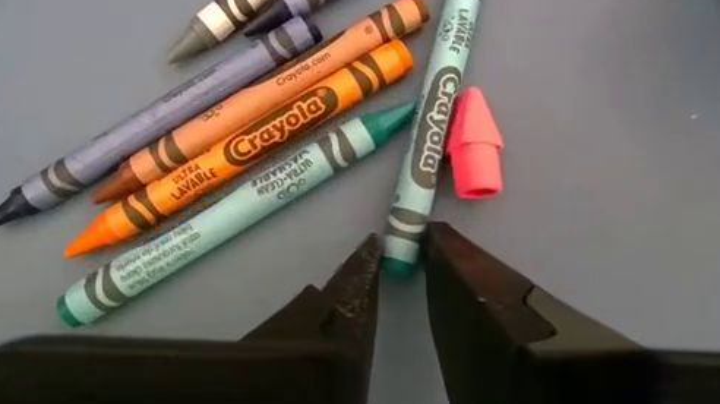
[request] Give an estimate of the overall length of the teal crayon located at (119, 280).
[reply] Looks like 9.3 cm.
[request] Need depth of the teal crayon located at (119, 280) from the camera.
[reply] The teal crayon located at (119, 280) sits about 10.5 cm away.
